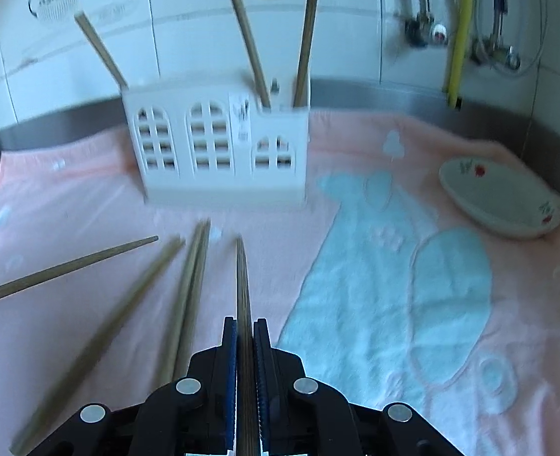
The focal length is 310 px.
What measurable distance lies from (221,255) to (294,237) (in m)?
0.07

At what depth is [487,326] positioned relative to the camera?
0.20m

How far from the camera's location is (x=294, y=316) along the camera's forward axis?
0.708ft

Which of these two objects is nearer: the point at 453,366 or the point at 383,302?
the point at 453,366

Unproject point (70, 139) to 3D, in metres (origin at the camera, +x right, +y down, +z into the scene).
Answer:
(-0.355, -0.162, 0.423)

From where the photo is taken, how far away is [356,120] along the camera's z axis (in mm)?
412

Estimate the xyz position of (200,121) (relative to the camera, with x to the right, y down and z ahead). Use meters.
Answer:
(-0.074, -0.104, 0.279)

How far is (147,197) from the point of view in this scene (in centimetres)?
34.2

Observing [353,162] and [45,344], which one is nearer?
[45,344]

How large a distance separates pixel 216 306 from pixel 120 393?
9.6cm

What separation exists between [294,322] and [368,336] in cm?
5.4

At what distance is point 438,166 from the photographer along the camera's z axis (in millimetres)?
400

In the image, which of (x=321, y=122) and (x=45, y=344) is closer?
(x=45, y=344)

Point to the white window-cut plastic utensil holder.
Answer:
(222, 150)

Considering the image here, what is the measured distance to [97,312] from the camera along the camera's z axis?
208mm

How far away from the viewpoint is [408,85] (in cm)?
40.9

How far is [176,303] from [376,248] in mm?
184

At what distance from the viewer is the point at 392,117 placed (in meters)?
0.41
